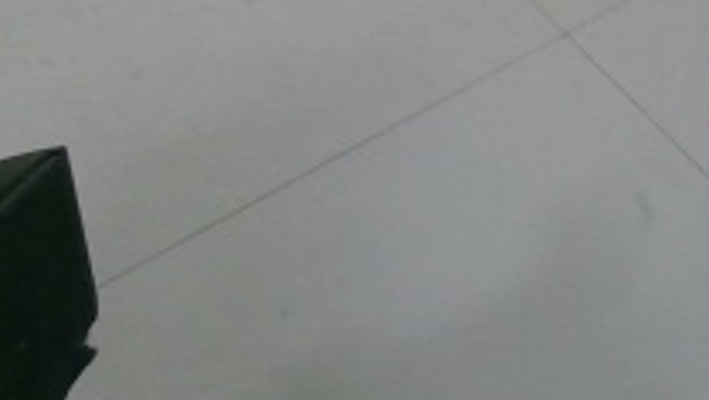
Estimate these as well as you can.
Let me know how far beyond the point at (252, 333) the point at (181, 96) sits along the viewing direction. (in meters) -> Just about 0.03 m.
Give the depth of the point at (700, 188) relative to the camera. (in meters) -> About 0.16 m.
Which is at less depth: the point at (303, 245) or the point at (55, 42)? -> The point at (303, 245) sits closer.
